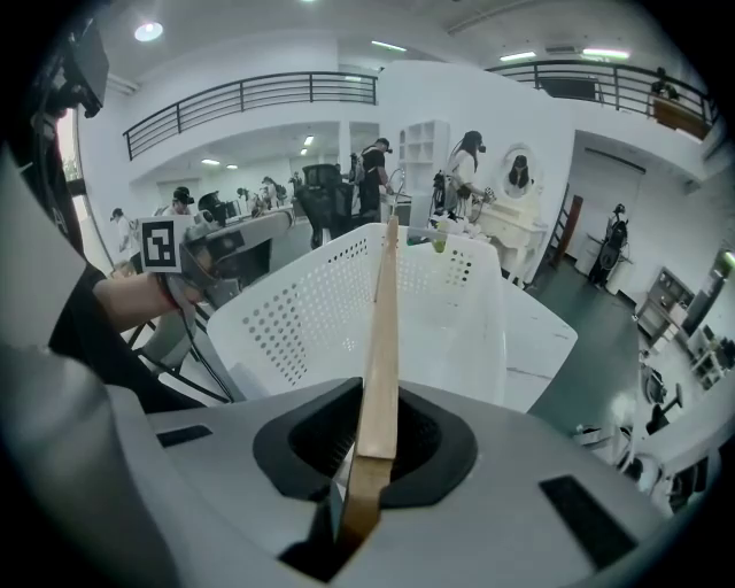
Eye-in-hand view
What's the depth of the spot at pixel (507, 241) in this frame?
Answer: It's roughly 1438 mm from the lens.
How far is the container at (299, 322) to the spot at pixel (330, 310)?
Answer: My estimate is 71 mm.
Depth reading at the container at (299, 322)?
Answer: I'd estimate 263 mm.
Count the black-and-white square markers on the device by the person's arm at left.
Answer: There is one black-and-white square marker there.
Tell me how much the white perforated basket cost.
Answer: I can't tell the basket's price from the photo.
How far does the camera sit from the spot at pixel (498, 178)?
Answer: Around 1563 mm.
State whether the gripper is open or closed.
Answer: Closed on a wooden object
